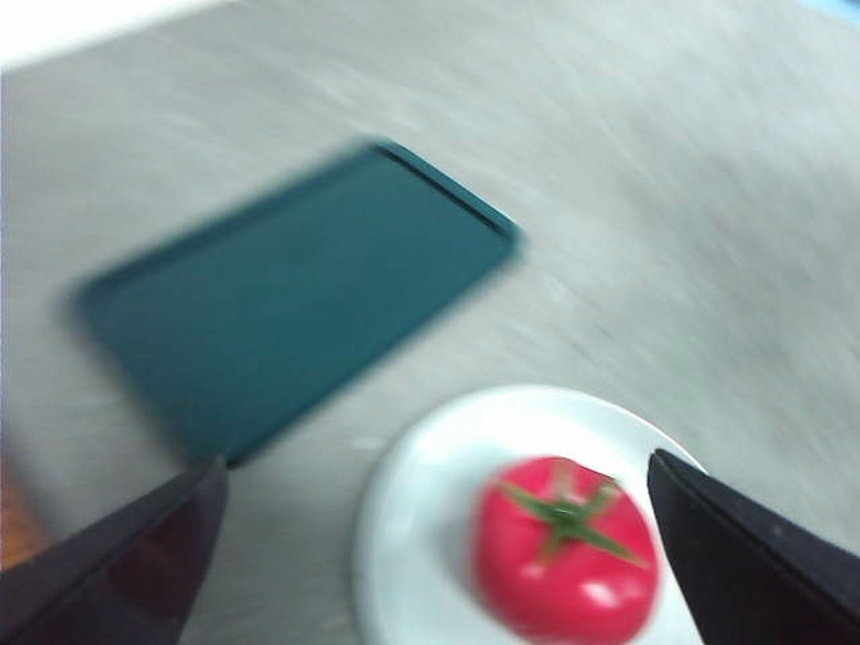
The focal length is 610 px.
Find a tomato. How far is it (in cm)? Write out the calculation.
Pixel: (562, 544)
Edges: (472, 550), (655, 550)
Size in the image = 655 - 472 = 183 px
True size ≈ 7.3 cm
Distance = focal length × true size / size in the image = 610 × 7.3 / 183 = 24.3 cm
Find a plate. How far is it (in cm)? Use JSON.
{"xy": [417, 598], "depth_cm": 28.2}
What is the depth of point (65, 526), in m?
0.289
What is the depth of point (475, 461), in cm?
32.8
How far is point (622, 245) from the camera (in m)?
0.455
